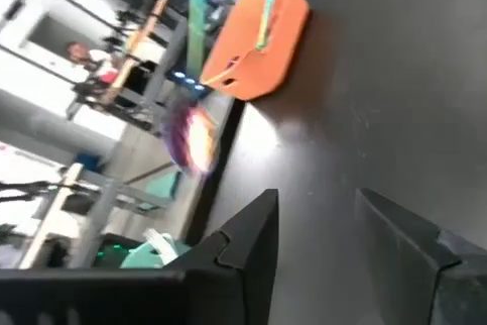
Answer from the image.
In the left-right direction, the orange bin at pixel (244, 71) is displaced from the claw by 7.0 centimetres to the left.
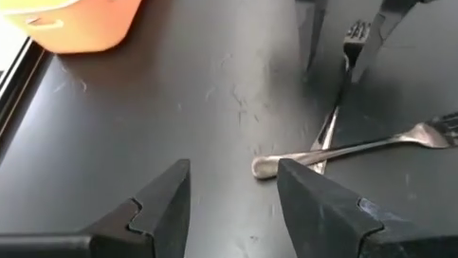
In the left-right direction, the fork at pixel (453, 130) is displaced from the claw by 16.3 centimetres to the right.
